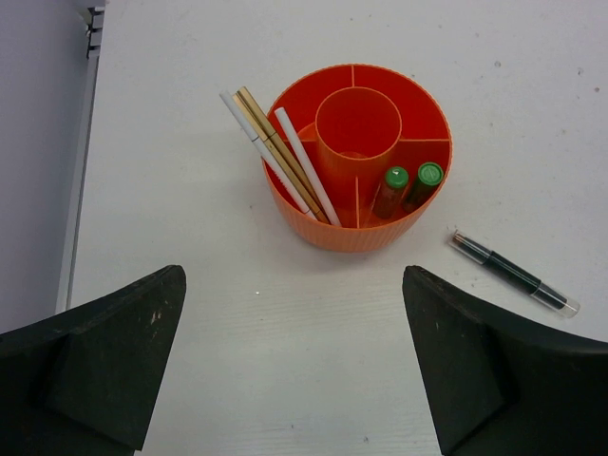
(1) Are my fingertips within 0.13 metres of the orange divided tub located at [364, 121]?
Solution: no
